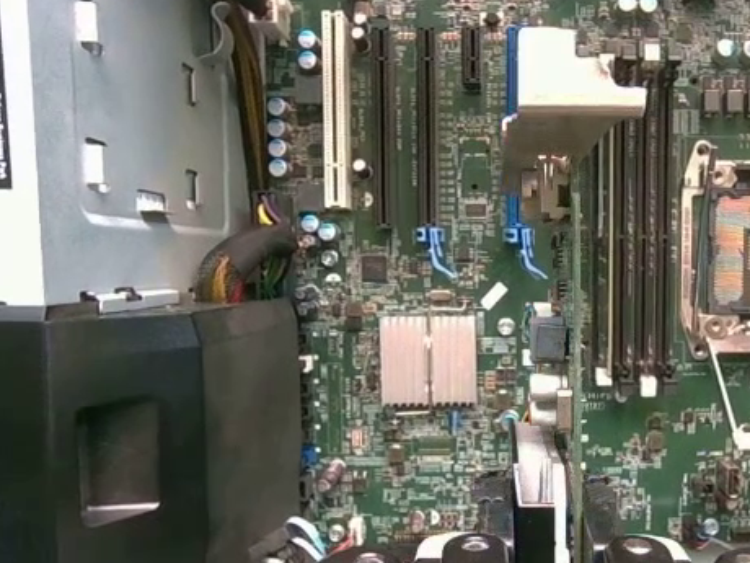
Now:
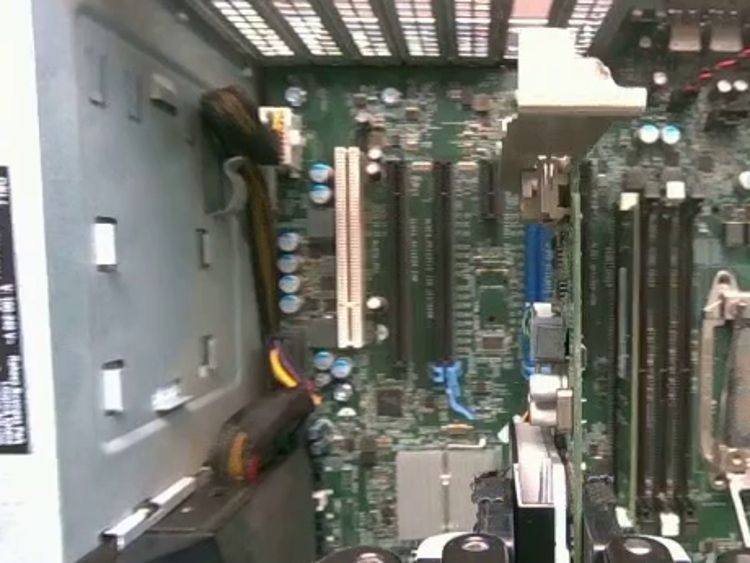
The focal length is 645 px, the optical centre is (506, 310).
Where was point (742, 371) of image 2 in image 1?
[721, 240]
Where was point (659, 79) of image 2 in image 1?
out of view
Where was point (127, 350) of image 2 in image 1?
[111, 137]
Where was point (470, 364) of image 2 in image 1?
[453, 231]
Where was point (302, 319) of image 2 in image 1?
[290, 185]
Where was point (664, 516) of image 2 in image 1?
[644, 378]
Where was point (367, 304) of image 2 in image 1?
[353, 166]
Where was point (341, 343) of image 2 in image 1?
[327, 203]
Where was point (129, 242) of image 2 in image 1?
[114, 37]
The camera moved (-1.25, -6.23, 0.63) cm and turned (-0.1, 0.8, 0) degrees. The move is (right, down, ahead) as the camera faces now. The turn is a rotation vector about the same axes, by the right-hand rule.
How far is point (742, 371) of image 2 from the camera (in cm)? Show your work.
In image 1: (721, 240)
Lens distortion: small
With the camera's turn undone = (721, 240) rotated by (0.1, -0.8, 0) degrees = (711, 239)
Parallax in y = 239 - 371 = -132 px
Pixels from centre = 239 - 310 = -71 px
Depth = (focal length * move down - pixels from centre * move ahead) / parallax = (645 * (-6.23) - (-71) * 0.63) / (-132) = (-4018.35 - (-44.73)) / (-132) = -3973.62 / (-132) = 30.1 cm
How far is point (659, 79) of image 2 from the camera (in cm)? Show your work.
In image 1: out of view, so can't triangulate
Depth by eye ~ 27.8 cm
